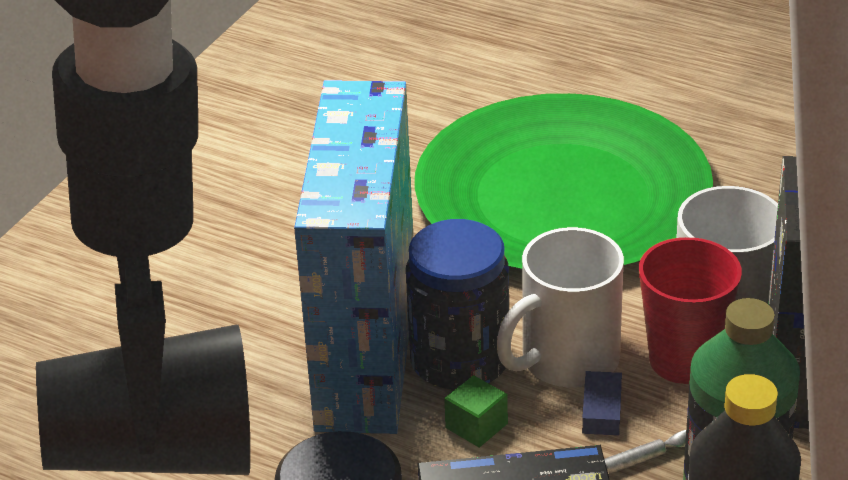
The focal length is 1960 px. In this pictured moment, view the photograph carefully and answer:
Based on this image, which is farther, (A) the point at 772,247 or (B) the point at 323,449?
(A) the point at 772,247

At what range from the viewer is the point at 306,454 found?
1.325m

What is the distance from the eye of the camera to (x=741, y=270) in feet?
4.525

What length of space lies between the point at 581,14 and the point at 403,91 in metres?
0.458

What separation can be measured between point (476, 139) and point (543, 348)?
28.8 centimetres

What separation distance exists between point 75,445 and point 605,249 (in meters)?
0.512

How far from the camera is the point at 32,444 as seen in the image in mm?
1391

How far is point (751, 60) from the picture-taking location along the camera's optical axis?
174.0cm

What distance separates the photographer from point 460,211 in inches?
61.71

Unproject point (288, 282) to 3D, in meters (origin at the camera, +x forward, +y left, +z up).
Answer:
(1.522, 0.105, -0.033)

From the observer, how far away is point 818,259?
0.959 m

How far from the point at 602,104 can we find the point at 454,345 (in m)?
0.360

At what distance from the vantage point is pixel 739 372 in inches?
48.86

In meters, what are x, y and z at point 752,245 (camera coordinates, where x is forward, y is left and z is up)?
(1.494, -0.250, -0.004)

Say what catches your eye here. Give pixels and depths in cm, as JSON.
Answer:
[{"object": "jar", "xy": [456, 301], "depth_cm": 136.0}, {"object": "box", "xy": [356, 256], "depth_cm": 128.7}]

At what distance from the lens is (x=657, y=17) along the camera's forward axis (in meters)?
1.801

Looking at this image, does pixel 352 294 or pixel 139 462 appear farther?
pixel 352 294

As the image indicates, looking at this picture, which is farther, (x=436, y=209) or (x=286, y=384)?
(x=436, y=209)
